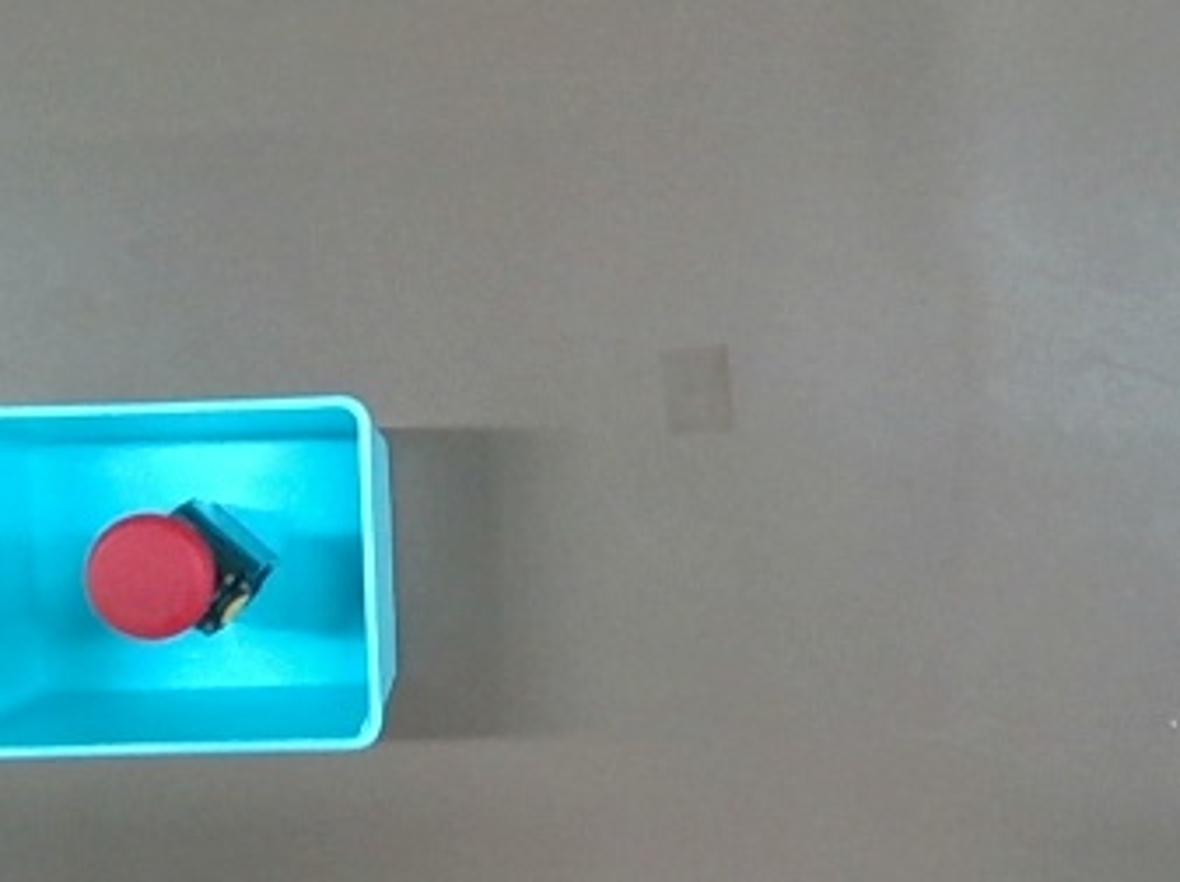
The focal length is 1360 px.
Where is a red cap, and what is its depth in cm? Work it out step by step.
Location: (152, 575)
Opposite edges: (89, 577), (215, 577)
Apparent size = 215 - 89 = 126 px
Real size ≈ 3.7 cm
Depth = focal length × real size / apparent size = 1360 × 3.7 / 126 = 39.9 cm
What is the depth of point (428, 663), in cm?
48.6
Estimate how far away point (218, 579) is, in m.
0.419
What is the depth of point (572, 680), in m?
0.487
